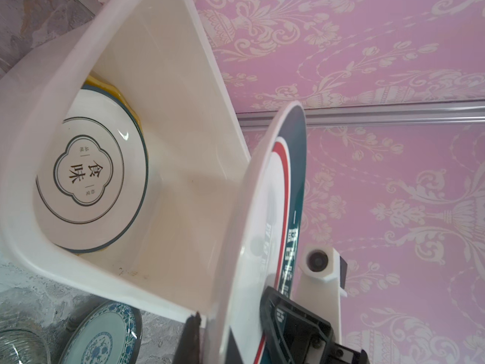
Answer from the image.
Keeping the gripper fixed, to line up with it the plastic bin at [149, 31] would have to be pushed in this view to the right.
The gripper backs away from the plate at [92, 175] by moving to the right.
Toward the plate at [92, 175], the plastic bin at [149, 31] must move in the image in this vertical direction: down.
